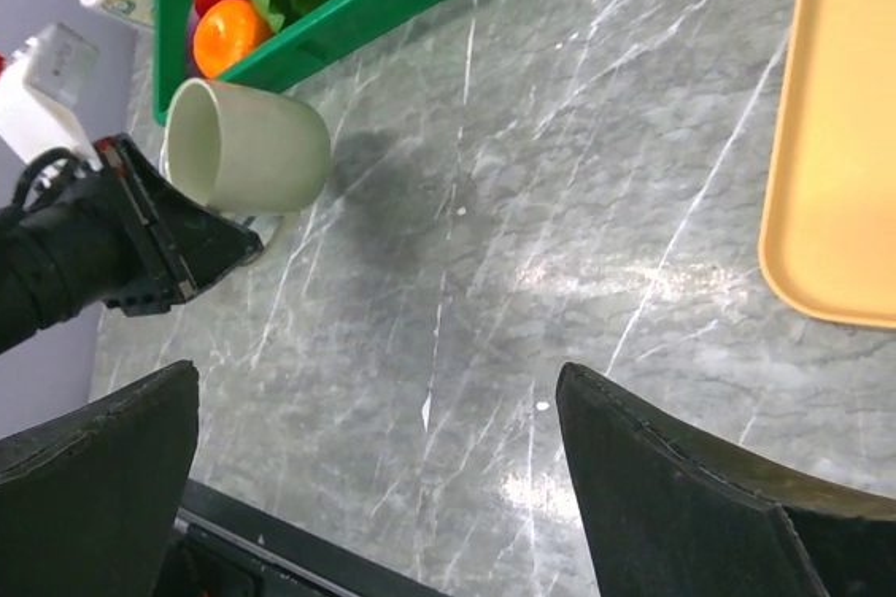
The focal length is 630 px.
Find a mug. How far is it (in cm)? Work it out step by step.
Pixel: (248, 153)
Opposite edges: (172, 99), (316, 198)
Apparent size = sqrt((316 - 172)^2 + (198 - 99)^2) = 175 px
Real size: about 11.7 cm
Distance from the camera = focal length * real size / apparent size = 630 * 11.7 / 175 = 42.1 cm
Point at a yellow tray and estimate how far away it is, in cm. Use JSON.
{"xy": [826, 245], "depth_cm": 29.2}
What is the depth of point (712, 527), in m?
0.08
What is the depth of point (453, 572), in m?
0.40
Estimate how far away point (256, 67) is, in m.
0.51
